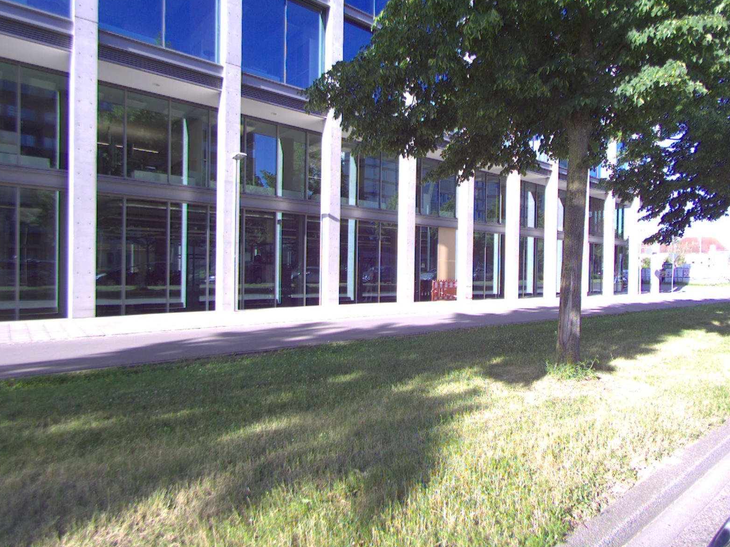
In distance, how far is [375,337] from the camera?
9993 millimetres

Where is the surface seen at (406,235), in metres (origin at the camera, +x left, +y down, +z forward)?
(-1.72, -1.50, 18.73)

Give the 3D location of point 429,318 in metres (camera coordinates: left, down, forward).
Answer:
(-1.90, 1.25, 13.36)

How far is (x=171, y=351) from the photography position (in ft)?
26.6

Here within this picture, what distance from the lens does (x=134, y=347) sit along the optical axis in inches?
334

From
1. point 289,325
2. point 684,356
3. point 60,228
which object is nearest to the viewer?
point 684,356

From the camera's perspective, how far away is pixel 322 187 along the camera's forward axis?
54.8 feet

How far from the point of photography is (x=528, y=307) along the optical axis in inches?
705

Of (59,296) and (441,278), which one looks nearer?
(59,296)

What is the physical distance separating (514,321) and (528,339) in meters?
3.49

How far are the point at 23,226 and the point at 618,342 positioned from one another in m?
15.0

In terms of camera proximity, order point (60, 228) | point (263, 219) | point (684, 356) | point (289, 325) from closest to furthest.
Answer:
point (684, 356), point (289, 325), point (60, 228), point (263, 219)

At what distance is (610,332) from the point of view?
10.6 meters

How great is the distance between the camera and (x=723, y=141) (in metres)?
11.0

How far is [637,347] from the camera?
28.2 feet

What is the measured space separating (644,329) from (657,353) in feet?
12.3

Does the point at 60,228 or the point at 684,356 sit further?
the point at 60,228

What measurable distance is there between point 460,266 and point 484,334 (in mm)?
11367

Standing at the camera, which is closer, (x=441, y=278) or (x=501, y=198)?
(x=441, y=278)

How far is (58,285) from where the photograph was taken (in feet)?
44.1

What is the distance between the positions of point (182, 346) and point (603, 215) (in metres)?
32.4

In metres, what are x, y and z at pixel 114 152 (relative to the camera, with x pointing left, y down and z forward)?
(12.81, -5.98, 24.46)

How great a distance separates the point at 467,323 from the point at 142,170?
61.8 feet
